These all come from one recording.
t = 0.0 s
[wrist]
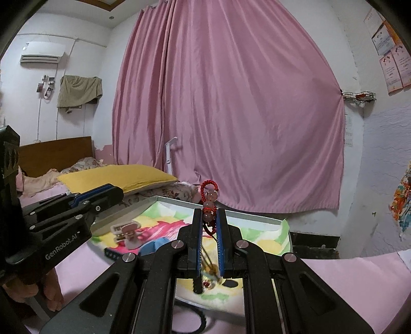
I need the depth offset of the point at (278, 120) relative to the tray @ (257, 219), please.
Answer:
The extra depth of the point at (278, 120) over the tray @ (257, 219) is 69.9 centimeters.
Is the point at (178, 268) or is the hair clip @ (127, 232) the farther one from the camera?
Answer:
Of the two, the point at (178, 268) and the hair clip @ (127, 232), the farther is the hair clip @ (127, 232).
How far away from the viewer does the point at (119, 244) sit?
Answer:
The point at (119, 244) sits 24.3 centimeters from the camera.
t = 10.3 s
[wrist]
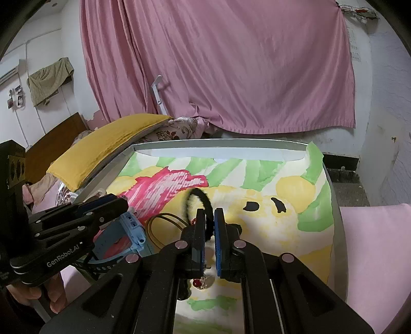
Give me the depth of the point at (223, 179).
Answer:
In this image, the depth of the point at (223, 179) is roughly 21.7 centimeters.
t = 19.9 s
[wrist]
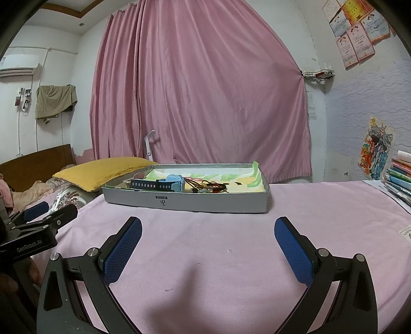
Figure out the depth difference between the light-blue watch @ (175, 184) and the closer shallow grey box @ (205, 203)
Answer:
The extra depth of the light-blue watch @ (175, 184) over the shallow grey box @ (205, 203) is 4.8 centimeters.
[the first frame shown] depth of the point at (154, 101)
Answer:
The camera is separated from the point at (154, 101) by 141.6 centimeters.
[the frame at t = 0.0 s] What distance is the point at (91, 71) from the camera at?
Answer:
The camera sees the point at (91, 71) at a depth of 166.9 centimeters.
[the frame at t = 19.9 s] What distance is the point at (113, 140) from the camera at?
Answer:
The distance between the lens and the point at (113, 140) is 162.7 centimeters.
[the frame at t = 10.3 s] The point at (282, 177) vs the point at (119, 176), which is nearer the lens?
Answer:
Comparing how far the point at (282, 177) and the point at (119, 176) are from the camera, the nearer is the point at (282, 177).
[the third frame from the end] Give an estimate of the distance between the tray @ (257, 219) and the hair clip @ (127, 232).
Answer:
The direct distance between the tray @ (257, 219) and the hair clip @ (127, 232) works out to 27.6 centimeters.
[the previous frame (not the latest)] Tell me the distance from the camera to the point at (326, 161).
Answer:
The distance between the lens and the point at (326, 161) is 108.6 centimeters.
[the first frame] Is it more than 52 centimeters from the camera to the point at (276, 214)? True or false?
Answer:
true
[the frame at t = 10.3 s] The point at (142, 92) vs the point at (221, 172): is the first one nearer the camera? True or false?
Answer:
false
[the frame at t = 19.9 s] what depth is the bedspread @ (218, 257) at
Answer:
Seen from the camera, the bedspread @ (218, 257) lies at a depth of 16.2 centimeters.
